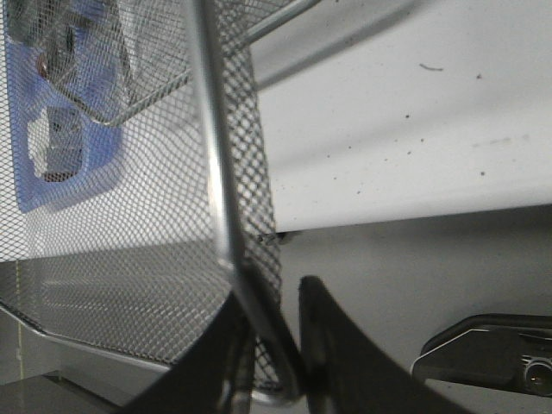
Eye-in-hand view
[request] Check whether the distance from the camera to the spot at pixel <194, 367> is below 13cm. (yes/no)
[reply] Yes.
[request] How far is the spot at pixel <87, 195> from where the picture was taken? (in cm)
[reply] Around 30.9cm.
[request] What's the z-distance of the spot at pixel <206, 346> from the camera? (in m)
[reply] Around 0.080m.
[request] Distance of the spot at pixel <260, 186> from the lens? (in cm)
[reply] Around 14.4cm.
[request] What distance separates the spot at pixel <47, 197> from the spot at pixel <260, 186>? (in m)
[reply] Around 0.258m.
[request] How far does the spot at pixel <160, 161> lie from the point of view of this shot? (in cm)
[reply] Around 25.8cm.
